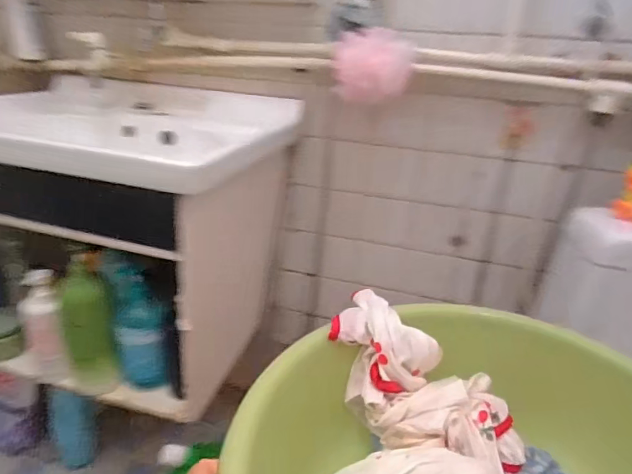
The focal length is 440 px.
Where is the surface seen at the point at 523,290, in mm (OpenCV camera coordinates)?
(417, 108, 911)

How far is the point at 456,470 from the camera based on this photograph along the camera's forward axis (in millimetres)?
350

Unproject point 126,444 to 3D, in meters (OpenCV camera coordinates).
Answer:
(-0.445, 0.487, 1.010)

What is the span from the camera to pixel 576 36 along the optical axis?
75.5 centimetres

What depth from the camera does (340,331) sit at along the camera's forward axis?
19.64 inches

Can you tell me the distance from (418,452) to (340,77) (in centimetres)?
59.0

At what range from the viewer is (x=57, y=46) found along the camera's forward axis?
1.009 meters

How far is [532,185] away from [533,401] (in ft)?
1.627

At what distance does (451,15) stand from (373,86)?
0.248 metres

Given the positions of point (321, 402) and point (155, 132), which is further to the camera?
point (155, 132)

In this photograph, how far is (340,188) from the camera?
0.962 metres

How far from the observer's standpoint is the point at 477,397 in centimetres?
46.6

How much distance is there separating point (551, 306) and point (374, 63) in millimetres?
483

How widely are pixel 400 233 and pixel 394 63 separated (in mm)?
385

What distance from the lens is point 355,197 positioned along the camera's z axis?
3.184ft

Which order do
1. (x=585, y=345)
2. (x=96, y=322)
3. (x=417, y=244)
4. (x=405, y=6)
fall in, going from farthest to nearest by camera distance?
1. (x=417, y=244)
2. (x=405, y=6)
3. (x=96, y=322)
4. (x=585, y=345)

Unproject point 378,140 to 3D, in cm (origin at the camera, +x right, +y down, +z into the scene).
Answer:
(12.9, -19.9, 92.1)

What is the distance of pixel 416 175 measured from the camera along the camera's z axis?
0.936m

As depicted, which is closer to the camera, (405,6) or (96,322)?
(96,322)

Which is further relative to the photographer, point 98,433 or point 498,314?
point 98,433

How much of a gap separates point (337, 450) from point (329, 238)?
541 mm

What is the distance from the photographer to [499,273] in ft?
3.066

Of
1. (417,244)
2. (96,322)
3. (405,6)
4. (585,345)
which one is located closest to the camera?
(585,345)
